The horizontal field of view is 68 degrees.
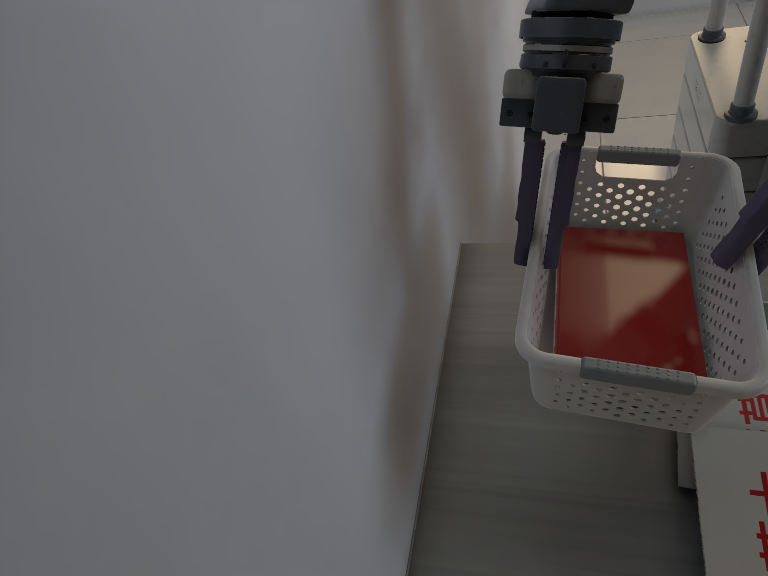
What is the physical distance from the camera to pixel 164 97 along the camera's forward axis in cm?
18.3

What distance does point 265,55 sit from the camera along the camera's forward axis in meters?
0.246

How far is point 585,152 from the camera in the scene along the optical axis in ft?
1.733

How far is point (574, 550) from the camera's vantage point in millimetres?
467

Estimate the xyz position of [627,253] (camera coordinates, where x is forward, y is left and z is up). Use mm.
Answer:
(524, -224, 32)

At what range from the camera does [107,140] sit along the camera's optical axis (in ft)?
0.524

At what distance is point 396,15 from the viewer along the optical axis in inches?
17.50

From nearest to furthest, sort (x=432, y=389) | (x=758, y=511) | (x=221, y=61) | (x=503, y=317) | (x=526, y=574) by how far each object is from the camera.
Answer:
(x=221, y=61) < (x=758, y=511) < (x=526, y=574) < (x=432, y=389) < (x=503, y=317)

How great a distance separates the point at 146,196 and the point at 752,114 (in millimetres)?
1115

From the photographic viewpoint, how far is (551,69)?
1.282 ft

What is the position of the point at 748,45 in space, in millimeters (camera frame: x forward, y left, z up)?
(923, -590, 393)

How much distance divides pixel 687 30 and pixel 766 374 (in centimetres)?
261.0

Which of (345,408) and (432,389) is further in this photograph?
(432,389)

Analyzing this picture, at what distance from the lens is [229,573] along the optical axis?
22.1cm

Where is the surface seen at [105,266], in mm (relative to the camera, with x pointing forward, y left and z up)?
(159, 78, 6)

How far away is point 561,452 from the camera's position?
1.724ft

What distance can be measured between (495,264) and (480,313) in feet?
0.263

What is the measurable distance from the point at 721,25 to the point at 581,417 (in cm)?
103.7

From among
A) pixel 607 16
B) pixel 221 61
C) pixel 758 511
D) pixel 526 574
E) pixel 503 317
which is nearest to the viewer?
pixel 221 61

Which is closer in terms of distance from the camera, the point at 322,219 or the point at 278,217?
the point at 278,217

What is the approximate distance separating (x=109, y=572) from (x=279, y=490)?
10.4 cm

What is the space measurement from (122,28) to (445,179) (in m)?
0.502

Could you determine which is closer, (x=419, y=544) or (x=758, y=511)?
(x=758, y=511)
